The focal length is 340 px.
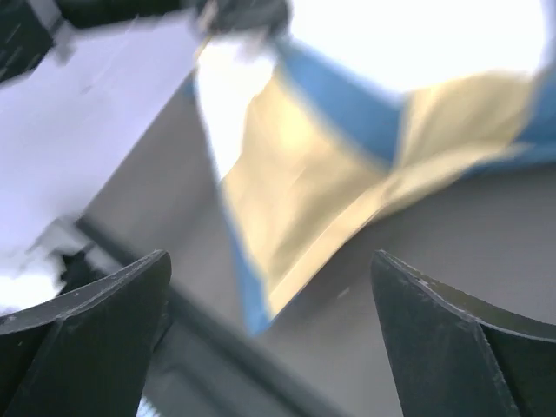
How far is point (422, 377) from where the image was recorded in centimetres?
9.6

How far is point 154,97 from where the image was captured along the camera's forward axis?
823 millimetres

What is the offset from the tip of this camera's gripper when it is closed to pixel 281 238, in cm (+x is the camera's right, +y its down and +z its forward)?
(0.6, 0.7, 15.8)

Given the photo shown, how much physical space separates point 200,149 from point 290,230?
1.296 ft

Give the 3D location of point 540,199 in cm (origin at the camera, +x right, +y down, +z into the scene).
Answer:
(32.7, -1.0, 41.2)

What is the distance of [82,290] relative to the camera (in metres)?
0.095

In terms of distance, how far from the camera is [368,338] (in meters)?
0.411

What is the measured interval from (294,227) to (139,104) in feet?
2.170

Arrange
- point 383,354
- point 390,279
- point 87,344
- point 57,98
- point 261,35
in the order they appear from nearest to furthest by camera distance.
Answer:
point 87,344 < point 390,279 < point 261,35 < point 383,354 < point 57,98

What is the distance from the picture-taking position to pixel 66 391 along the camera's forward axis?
0.240 ft

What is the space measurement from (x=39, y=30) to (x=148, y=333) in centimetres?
24.9

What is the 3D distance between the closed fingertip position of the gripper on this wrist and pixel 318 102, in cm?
17.3

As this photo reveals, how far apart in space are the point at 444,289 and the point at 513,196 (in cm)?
41.4

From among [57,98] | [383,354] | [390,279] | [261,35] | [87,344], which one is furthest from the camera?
[57,98]

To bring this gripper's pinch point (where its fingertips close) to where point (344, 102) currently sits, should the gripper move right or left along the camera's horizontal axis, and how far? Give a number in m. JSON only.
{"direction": "right", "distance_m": 0.058}

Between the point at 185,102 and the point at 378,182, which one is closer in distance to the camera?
the point at 378,182

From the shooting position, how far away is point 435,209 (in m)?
0.450

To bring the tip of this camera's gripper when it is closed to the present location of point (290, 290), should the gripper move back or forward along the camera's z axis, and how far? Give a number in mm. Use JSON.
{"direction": "forward", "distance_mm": 168}

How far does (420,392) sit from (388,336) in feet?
0.088

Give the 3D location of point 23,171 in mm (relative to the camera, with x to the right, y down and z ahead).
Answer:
(-512, -72, 659)

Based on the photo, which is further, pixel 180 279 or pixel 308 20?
pixel 180 279

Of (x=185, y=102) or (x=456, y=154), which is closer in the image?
(x=456, y=154)

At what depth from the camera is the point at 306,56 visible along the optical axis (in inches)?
11.09

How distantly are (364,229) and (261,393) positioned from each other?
256 millimetres

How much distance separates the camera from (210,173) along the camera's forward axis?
60.6cm

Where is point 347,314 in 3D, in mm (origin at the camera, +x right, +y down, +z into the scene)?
(89, 138, 430)

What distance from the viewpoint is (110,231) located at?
2.062 feet
